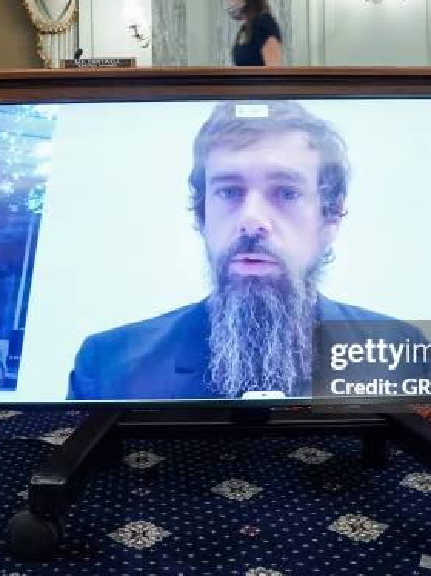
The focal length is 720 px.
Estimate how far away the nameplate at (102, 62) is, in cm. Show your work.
Edges: (59, 62), (136, 62)
Physical size ≈ 29.0 cm
Size in the image = 136 − 59 = 77 px
Depth = focal length × physical size ÷ size in the image = 720 × 29.0 ÷ 77 = 271.2 cm
